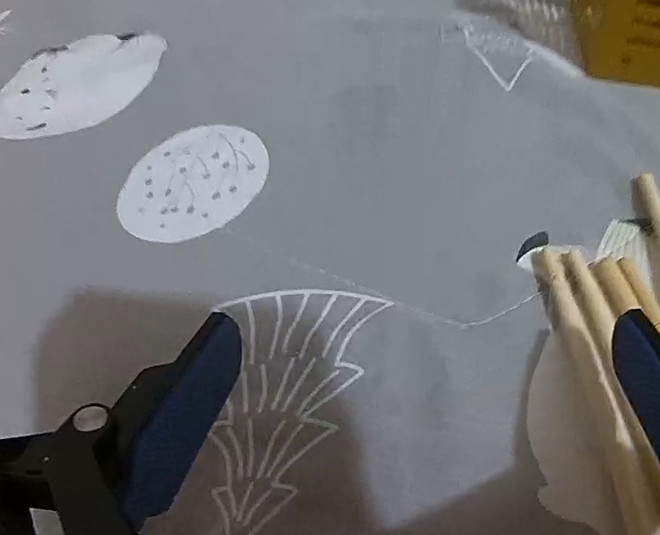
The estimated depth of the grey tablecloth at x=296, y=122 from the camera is 18.9 centimetres.
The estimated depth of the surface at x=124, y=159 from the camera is 19.1 centimetres.
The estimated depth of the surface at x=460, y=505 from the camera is 10.9 centimetres.
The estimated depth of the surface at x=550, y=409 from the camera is 11.8 centimetres.
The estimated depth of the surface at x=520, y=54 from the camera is 19.6 centimetres.
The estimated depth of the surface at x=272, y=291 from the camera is 15.0 centimetres.
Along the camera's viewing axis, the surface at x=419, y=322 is 13.8 centimetres out.
